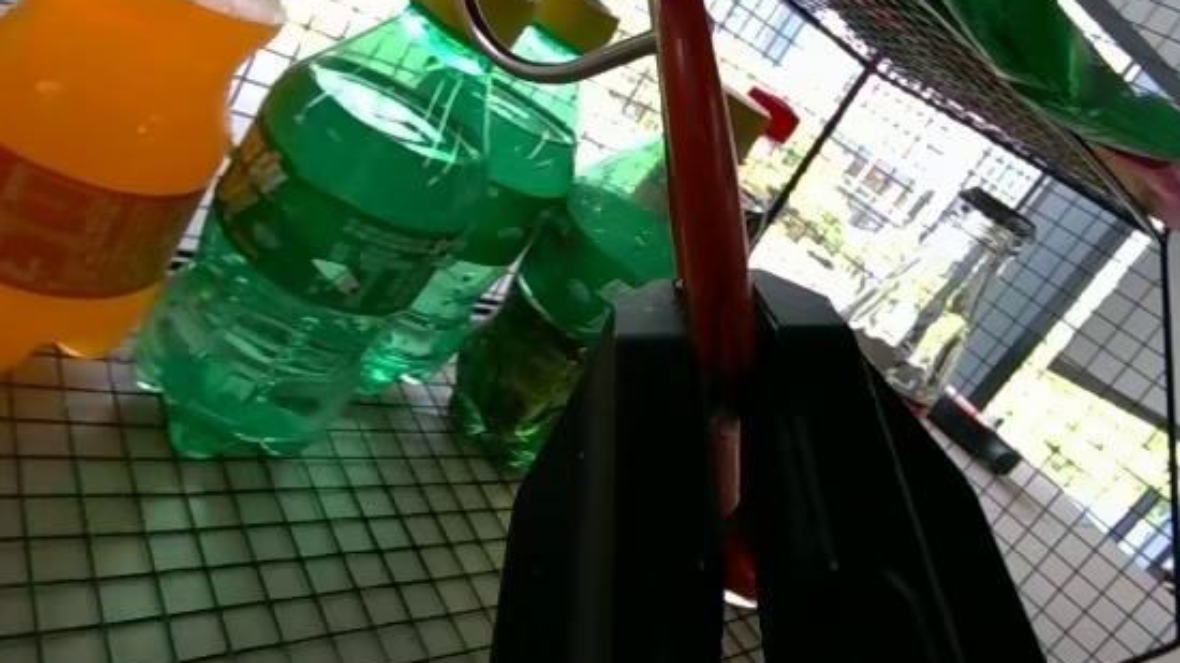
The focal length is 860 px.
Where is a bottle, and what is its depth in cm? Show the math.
Location: (357, 179)
Edge pixels: (237, 154), (435, 264)
Size in pixels = sqrt((435 - 237)**2 + (264 - 154)**2) = 227 px
Physical size ~ 5.7 cm
Depth = focal length * physical size / size in pixels = 860 * 5.7 / 227 = 21.6 cm
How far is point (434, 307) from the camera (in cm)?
28.6
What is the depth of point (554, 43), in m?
0.268
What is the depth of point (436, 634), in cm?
23.0
